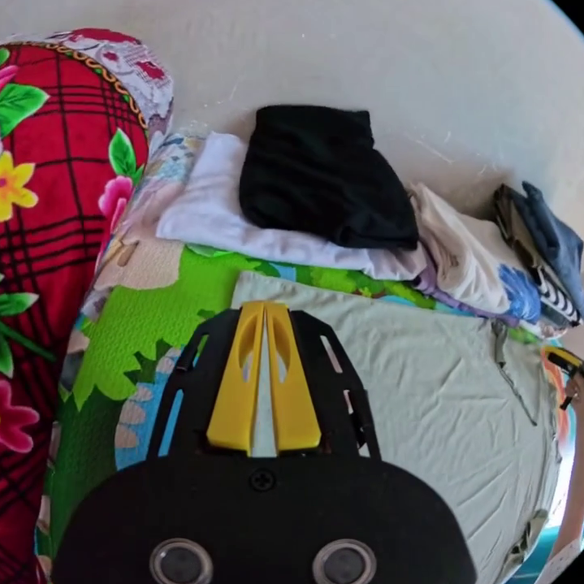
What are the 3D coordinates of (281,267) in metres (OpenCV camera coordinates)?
(-0.015, -0.036, 0.334)

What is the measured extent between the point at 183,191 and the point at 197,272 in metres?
0.205

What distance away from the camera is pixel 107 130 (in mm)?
184

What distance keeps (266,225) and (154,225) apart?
177mm

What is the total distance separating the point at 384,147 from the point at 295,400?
67.7 centimetres

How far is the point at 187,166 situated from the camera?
0.427m

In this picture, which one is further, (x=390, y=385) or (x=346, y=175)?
(x=346, y=175)

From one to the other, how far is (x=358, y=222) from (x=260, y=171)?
0.716ft

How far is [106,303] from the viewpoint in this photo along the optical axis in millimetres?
220

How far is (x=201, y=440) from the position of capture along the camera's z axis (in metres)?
0.056

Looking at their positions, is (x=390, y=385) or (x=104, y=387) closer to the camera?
(x=104, y=387)

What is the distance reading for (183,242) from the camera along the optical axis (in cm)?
30.3

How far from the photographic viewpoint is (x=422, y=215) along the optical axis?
395 mm

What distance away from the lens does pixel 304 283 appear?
33.1 centimetres

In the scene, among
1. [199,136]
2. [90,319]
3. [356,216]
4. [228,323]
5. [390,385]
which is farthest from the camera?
[199,136]

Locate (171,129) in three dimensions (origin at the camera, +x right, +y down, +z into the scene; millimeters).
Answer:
(-298, -423, 452)

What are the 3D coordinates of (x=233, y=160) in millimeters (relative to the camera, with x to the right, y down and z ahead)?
(-123, -290, 446)

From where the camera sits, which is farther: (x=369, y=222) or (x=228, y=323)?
(x=369, y=222)

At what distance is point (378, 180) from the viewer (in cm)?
39.6

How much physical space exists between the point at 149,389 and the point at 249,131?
0.585 m

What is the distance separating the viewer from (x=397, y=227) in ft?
1.172

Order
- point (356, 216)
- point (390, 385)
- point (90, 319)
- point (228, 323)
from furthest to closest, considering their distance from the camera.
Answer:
point (356, 216) > point (390, 385) > point (90, 319) > point (228, 323)

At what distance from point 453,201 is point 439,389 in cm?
67.7
